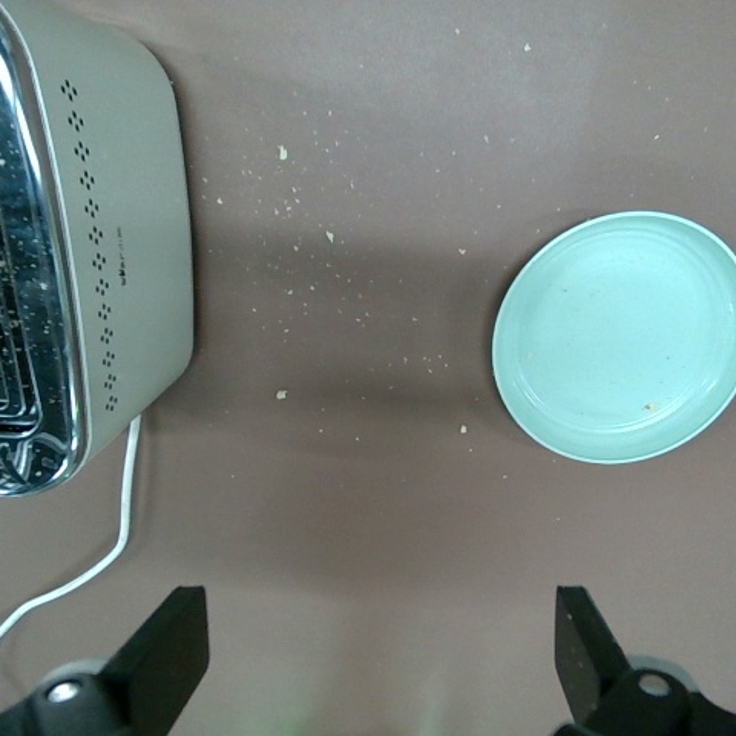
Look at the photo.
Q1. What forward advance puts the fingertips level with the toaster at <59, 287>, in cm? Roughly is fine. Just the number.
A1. 12

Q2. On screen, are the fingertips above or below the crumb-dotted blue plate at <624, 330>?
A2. below

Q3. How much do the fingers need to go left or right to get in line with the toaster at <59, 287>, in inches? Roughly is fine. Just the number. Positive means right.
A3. -6

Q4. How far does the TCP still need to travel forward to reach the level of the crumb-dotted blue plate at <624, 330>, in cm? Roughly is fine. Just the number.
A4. 31

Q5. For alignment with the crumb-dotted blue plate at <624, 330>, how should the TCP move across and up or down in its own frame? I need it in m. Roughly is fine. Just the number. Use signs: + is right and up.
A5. [+0.17, +0.07]

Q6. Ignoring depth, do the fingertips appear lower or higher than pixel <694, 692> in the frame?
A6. higher

